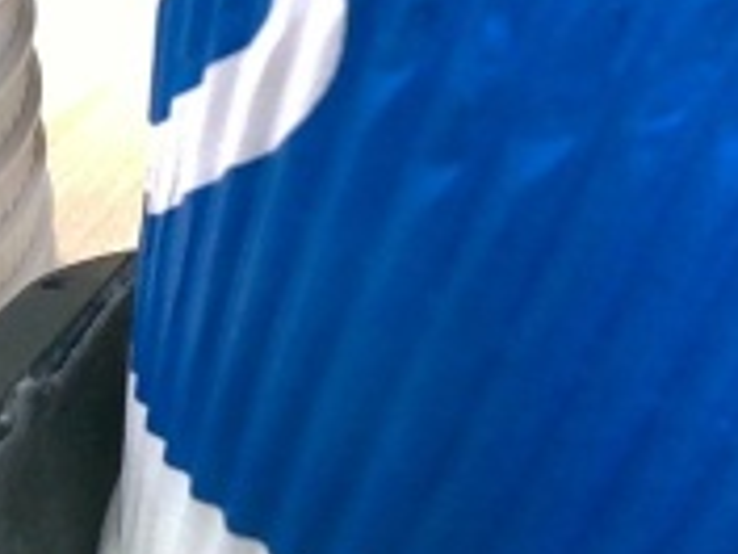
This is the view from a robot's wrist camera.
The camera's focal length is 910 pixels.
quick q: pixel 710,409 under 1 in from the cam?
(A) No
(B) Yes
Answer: A
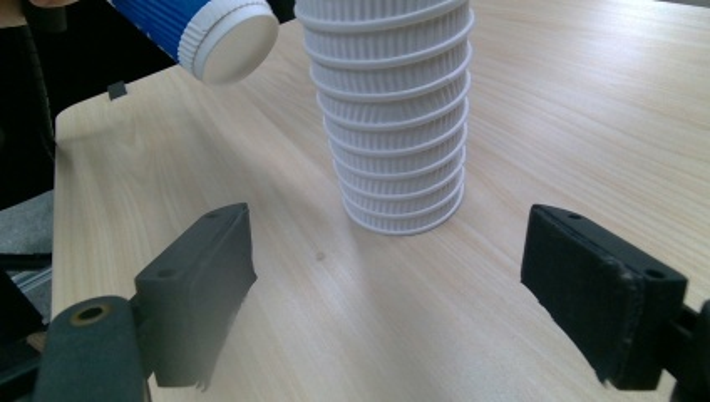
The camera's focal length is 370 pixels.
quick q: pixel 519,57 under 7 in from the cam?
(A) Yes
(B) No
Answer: B
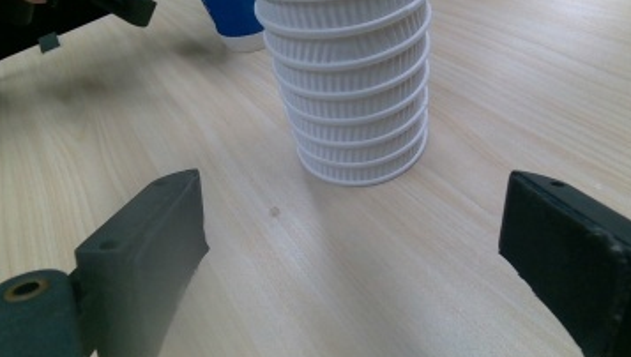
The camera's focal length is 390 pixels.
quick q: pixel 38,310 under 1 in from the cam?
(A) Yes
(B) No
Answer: B
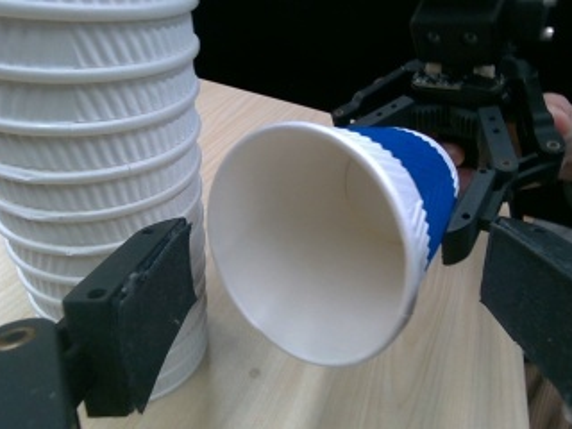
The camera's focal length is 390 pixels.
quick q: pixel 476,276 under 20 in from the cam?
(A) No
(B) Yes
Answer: B
